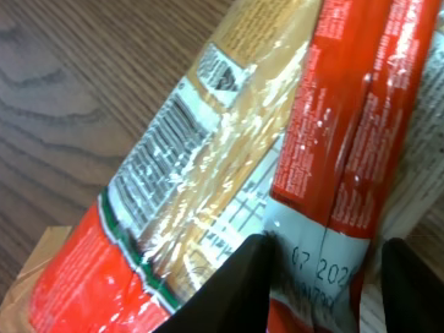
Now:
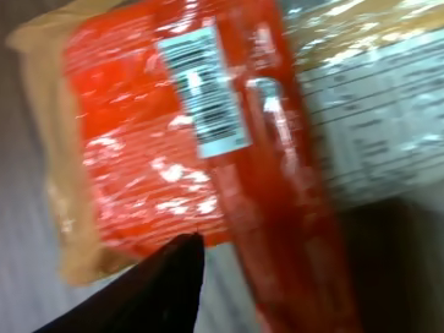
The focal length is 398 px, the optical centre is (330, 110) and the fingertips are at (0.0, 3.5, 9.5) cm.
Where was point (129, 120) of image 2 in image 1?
out of view
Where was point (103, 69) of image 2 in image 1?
[63, 317]
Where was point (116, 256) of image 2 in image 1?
out of view
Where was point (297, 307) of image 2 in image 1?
out of view
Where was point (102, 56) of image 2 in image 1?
[59, 305]
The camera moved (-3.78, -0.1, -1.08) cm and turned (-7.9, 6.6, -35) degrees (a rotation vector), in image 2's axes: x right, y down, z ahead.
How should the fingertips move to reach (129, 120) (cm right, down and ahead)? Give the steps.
In image 1: out of view, so can't triangulate
Depth ≈ 11.4 cm
Right of the camera = (x − centre x) × depth ÷ focal length = (129 − 330) × 11.4 ÷ 398 = -5.8 cm
Down from the camera = (y − centre y) × depth ÷ focal length = (120 − 110) × 11.4 ÷ 398 = 0.3 cm
Offset = (right, down, depth) − fingertips = (-5.8, 0.3, 11.4) − (0.0, 3.5, 9.5) = (-5.8, -3.2, 1.9) cm
Is that point where the fingertips would close? no
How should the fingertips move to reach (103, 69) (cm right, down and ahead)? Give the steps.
In image 1: (63, 317)
Lens distortion: small
Without the rotation = (63, 317) rotated by (7.9, -6.6, 35) degrees = (-59, 59)
Parallax in x = -59 − 103 = -162 px
Pixels from centre = -59 − 330 = -389 px
Depth = (focal length × move right − pixels from centre × move ahead) ÷ parallax = (398 × (-3.78) − (-389) × (-1.08)) ÷ (-162) = (-1504.44 − 420.12) ÷ (-162) = -1924.56 ÷ (-162) = 11.9 cm
Right of the camera = (x − centre x) × depth ÷ focal length = (103 − 330) × 11.9 ÷ 398 = -6.8 cm
Down from the camera = (y − centre y) × depth ÷ focal length = (69 − 110) × 11.9 ÷ 398 = -1.2 cm
Offset = (right, down, depth) − fingertips = (-6.8, -1.2, 11.9) − (0.0, 3.5, 9.5) = (-6.8, -4.7, 2.4) cm
Is that point where the fingertips would close? no
